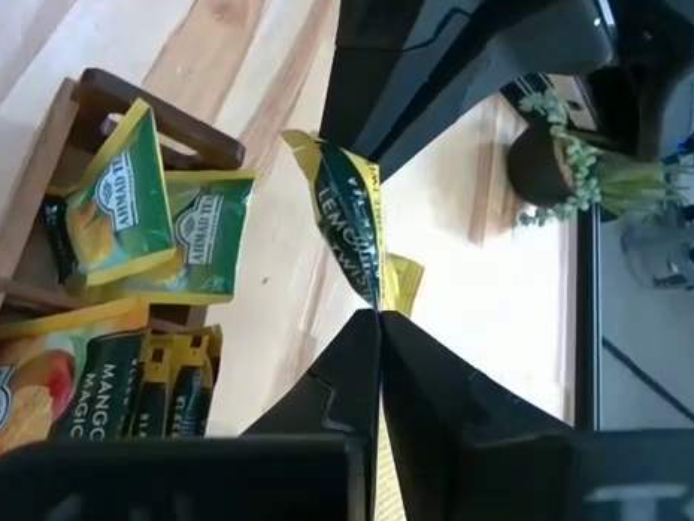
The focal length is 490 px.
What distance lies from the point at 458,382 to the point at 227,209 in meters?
0.15

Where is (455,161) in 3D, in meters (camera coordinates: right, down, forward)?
(0.099, -0.090, 0.443)

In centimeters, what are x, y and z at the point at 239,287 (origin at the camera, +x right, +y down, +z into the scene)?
(-6.0, 1.5, 27.0)

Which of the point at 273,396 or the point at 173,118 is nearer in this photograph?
the point at 173,118

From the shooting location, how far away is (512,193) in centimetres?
50.4

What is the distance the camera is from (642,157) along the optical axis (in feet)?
0.55

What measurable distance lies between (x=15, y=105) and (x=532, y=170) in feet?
1.40

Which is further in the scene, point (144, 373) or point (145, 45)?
point (145, 45)

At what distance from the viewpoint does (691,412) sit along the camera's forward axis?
340.0 cm

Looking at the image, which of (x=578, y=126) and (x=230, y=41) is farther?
(x=230, y=41)

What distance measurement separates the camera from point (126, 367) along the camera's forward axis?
148mm

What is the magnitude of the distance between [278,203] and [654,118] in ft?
0.67

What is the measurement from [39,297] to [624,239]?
11.764ft

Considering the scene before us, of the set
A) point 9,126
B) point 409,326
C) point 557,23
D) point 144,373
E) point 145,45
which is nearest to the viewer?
point 409,326

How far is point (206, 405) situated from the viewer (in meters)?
0.17

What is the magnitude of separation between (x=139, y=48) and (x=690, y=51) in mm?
247

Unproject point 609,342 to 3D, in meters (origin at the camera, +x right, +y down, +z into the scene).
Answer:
(1.475, 0.461, 2.734)

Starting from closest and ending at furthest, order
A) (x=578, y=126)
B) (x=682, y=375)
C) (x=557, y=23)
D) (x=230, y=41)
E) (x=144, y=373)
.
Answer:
(x=557, y=23)
(x=144, y=373)
(x=578, y=126)
(x=230, y=41)
(x=682, y=375)

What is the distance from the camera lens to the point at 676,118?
15.5 centimetres

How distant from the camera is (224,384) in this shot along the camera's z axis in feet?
0.83

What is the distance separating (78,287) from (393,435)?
14.7cm

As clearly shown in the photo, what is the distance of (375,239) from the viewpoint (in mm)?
107

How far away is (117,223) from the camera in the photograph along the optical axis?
0.17m
